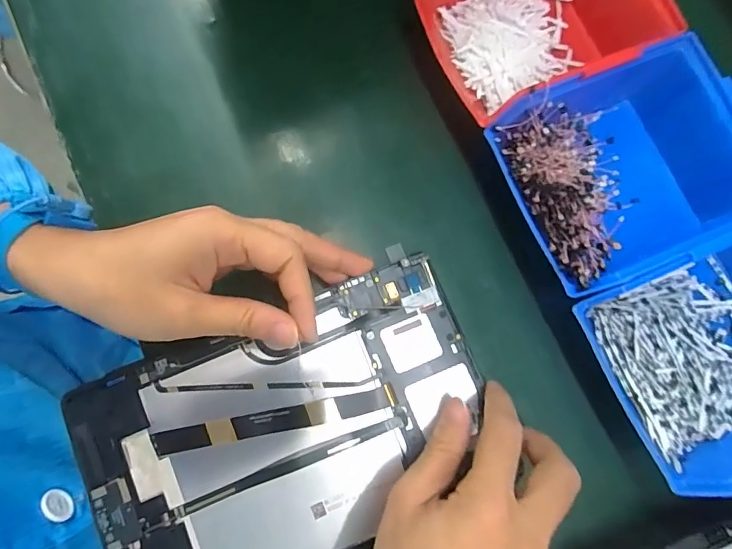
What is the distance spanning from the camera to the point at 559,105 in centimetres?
30.0

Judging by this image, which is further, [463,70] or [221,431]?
[463,70]

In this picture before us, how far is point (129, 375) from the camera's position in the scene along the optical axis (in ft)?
0.92

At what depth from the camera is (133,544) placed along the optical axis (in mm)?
261

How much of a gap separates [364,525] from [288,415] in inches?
3.04

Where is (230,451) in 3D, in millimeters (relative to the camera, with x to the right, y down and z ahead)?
(-82, 107, 276)

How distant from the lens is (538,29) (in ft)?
1.12

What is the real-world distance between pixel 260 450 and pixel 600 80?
0.31 metres

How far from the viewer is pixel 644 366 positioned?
1.001 feet

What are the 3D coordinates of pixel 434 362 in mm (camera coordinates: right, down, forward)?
(43, 55, 293)

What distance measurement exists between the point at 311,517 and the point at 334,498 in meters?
0.02

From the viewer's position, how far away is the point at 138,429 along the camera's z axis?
27.3 cm

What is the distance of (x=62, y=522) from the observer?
0.26 m

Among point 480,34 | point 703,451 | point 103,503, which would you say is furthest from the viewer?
point 480,34

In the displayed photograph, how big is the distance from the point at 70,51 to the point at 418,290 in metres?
0.31

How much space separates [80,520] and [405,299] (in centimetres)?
23.8

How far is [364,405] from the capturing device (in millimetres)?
286

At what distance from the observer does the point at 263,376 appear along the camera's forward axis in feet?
0.94

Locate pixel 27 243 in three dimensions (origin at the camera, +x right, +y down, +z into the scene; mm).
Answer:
(-171, -15, 227)

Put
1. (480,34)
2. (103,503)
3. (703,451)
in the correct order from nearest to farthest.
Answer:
1. (103,503)
2. (703,451)
3. (480,34)

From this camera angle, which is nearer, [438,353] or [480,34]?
[438,353]

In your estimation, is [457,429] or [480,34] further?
[480,34]

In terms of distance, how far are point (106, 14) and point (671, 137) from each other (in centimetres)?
41.8
